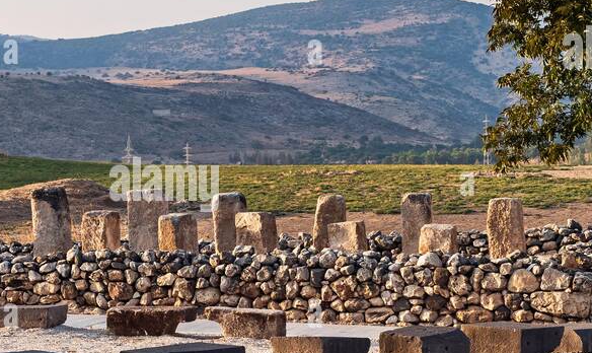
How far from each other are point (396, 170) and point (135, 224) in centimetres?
2667

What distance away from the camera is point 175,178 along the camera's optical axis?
6725 centimetres

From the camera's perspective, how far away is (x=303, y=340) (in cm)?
1395

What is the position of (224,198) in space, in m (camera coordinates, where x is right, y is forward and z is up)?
(-1.20, 23.90, -0.37)

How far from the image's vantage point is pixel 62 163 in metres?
53.9

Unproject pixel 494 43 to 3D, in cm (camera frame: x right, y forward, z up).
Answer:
(259, 1900, 174)

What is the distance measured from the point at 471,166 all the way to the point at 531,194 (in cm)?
883

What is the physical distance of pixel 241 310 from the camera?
17.1 m

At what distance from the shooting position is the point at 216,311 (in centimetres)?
1740

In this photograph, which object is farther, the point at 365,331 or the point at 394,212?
the point at 394,212

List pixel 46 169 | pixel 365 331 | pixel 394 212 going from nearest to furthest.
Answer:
1. pixel 365 331
2. pixel 394 212
3. pixel 46 169

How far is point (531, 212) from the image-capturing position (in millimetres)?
39666

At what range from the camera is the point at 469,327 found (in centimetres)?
1559

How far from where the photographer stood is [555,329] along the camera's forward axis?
15442 millimetres

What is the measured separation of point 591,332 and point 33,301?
869cm

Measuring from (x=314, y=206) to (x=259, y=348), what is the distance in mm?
26303

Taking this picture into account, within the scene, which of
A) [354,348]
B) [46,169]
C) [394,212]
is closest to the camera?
[354,348]

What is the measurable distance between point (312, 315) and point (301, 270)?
635 mm

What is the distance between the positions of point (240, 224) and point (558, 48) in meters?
6.60

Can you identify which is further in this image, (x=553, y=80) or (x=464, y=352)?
(x=553, y=80)

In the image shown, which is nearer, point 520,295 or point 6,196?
point 520,295

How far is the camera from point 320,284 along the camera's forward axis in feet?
62.7

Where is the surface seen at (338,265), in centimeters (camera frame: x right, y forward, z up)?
(56, 1906, -119)
